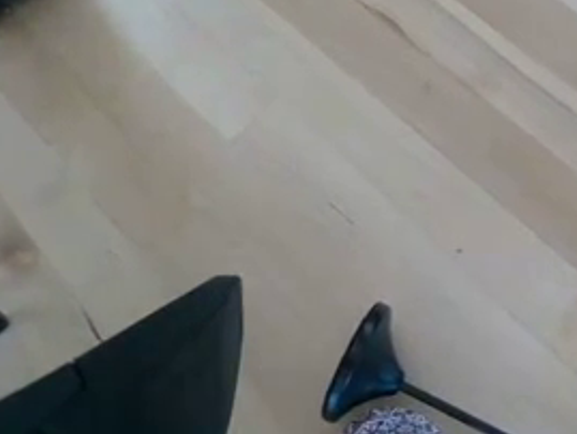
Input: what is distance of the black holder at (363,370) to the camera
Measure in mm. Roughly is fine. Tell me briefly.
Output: Roughly 360 mm from the viewpoint.
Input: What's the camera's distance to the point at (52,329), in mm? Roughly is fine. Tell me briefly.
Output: The camera is 468 mm from the point at (52,329).
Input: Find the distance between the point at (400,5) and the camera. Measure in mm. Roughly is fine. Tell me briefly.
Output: It's about 496 mm away.
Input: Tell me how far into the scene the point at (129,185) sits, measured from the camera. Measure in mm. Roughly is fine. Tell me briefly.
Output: Roughly 493 mm from the viewpoint.
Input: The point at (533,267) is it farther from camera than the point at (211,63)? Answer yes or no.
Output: no
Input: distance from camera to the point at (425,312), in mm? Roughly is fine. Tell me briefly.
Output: The point at (425,312) sits about 414 mm away.
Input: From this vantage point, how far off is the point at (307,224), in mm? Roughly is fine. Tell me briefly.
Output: Close to 452 mm.
